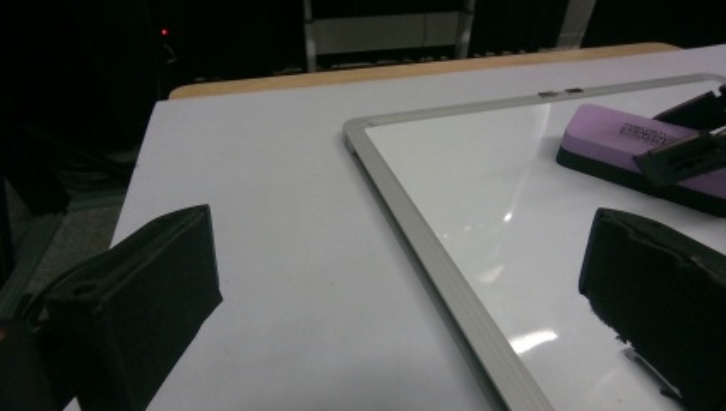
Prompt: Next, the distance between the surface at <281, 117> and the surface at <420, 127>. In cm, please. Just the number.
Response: 13.3

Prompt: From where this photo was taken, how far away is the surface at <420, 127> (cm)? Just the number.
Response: 32.0

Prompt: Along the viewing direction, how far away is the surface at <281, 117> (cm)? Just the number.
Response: 35.6

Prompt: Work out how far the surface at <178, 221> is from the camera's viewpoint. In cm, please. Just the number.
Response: 7.6

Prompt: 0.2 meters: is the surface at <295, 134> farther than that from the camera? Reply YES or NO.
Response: YES.

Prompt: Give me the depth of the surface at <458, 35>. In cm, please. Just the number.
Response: 183.5

